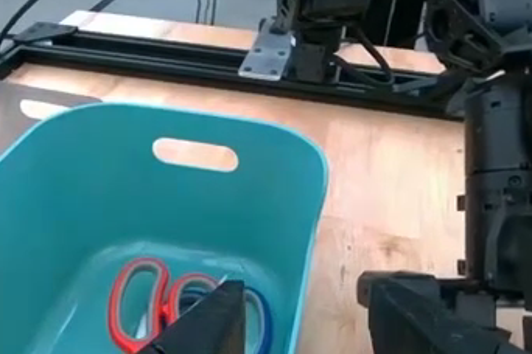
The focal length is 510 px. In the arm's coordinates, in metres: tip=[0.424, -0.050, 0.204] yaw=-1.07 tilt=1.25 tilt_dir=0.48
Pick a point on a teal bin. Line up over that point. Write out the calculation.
Teal bin: pixel (67, 255)
Spot straight below the gripper: below the picture
Error right in the picture ~ -0.132 m
Error up in the picture ~ 0.185 m
Picture right, in the arm's axes = (cos(yaw), sin(yaw)) = (cos(-1.07), sin(-1.07)) = (0.480, -0.877)
Picture up, in the arm's axes = (-sin(yaw), cos(yaw)) = (0.877, 0.480)
Move = error right * picture right + error up * picture up = -0.132 * (0.480, -0.877) + 0.185 * (0.877, 0.480) = (0.099, 0.205) m
Goal = tip + move = (0.424, -0.050) + (0.099, 0.205) = (0.523, 0.155) m
Distance to move = sqrt(0.099**2 + 0.205**2) = 0.228 m
Lined up before moving (within 0.02 m)? 0.228 >= 0.02, so no
